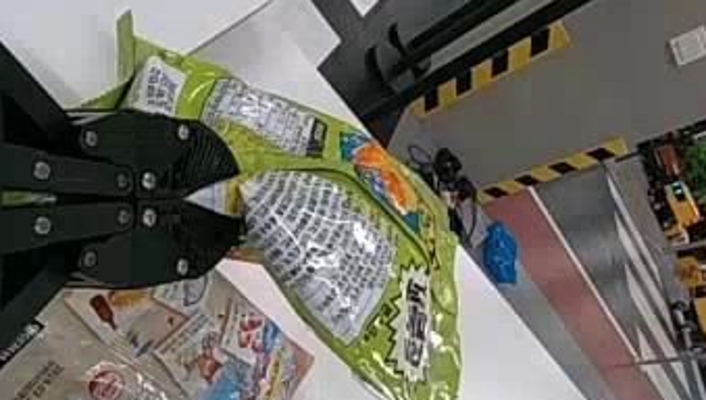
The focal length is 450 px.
**depth check: point (377, 59) vs point (617, 303), which is farther**
point (617, 303)

**Report the depth value at point (246, 334).**
0.30 metres

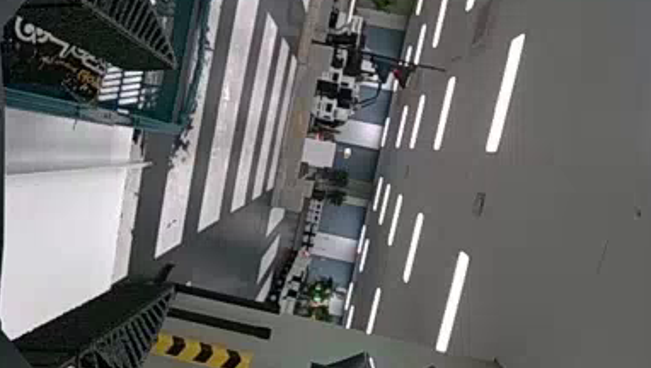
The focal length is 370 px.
**depth check: point (462, 57) vs the crate located at (106, 116), which is farther**
point (462, 57)

**Report the depth value at point (19, 28).**
0.32 metres

